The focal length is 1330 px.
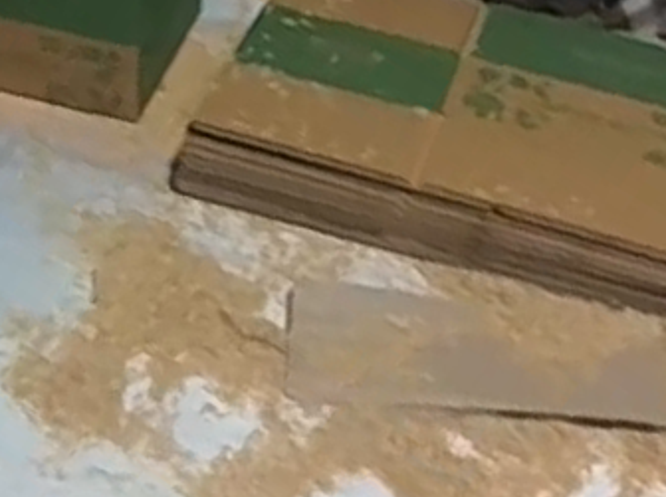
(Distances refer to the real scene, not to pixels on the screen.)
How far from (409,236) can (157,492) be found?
0.303m

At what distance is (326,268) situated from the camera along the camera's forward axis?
1079 mm

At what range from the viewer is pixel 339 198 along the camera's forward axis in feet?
3.494

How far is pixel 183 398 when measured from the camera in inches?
38.06

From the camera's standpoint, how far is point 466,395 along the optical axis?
99.4cm

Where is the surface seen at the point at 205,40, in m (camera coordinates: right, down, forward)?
(-0.125, -0.203, 1.294)

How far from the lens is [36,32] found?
1.138 metres

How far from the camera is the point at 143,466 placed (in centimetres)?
92.2

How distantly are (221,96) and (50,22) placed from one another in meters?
0.174

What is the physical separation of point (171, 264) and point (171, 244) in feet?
0.078

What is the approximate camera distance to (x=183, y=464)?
0.928m

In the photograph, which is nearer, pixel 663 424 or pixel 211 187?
pixel 663 424

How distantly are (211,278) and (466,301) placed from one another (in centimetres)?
20.2

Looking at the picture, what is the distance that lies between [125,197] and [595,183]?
1.258 feet

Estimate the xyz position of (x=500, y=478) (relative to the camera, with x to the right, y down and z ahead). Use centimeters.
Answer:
(11.6, 16.1, 95.3)

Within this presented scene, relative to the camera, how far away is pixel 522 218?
1.039 metres

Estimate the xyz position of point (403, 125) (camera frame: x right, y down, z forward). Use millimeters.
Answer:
(57, -100, 1098)

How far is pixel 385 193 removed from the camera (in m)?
1.053

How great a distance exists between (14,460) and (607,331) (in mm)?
461
